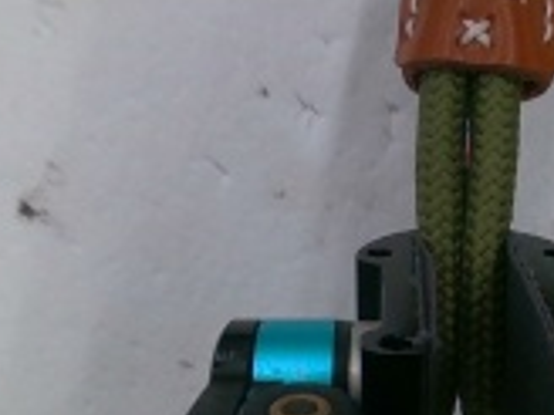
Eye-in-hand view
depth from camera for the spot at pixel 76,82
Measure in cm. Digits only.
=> 15.6
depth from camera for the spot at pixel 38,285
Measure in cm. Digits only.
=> 15.2
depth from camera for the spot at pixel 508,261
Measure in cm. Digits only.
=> 8.7
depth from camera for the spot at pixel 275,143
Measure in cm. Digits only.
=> 14.6
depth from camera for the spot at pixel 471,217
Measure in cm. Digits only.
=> 8.9
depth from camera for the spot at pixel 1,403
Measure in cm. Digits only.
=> 15.1
